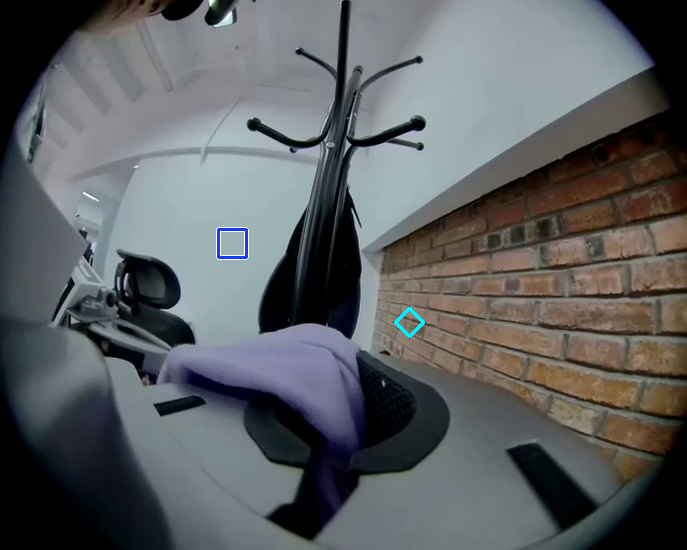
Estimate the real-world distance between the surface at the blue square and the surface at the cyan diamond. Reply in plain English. The distance separating the surface at the blue square and the surface at the cyan diamond is roughly 117.1 centimeters.
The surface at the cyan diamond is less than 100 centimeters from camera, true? yes
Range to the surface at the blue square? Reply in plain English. Measured from the camera, the surface at the blue square is 96.3 centimeters away.
